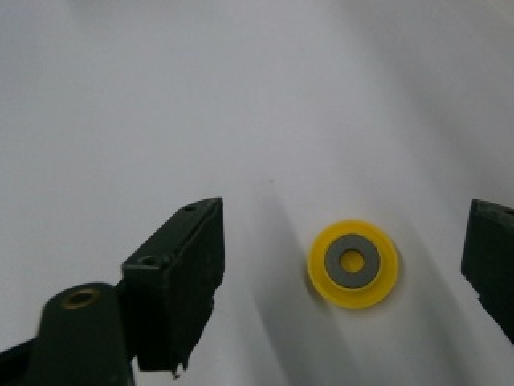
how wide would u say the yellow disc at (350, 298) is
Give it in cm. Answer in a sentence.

The yellow disc at (350, 298) measures 3.0 centimeters across.

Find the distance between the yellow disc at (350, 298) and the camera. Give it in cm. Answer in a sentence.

From the lens, the yellow disc at (350, 298) is about 11.3 centimeters away.

